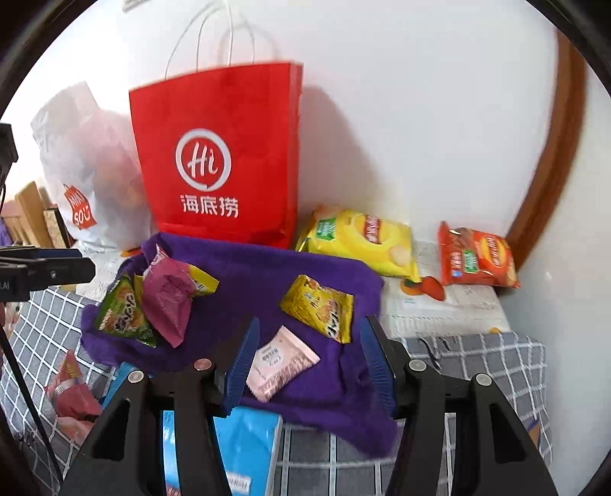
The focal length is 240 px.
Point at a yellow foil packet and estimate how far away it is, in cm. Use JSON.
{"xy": [325, 309], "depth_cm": 24.3}
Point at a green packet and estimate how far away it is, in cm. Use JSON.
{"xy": [122, 317], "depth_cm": 18.3}
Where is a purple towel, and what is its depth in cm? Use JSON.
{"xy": [332, 396], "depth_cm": 19.9}
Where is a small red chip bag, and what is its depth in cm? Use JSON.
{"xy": [474, 257], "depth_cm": 33.8}
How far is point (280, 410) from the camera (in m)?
0.162
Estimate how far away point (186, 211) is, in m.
0.306
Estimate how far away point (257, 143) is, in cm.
23.1
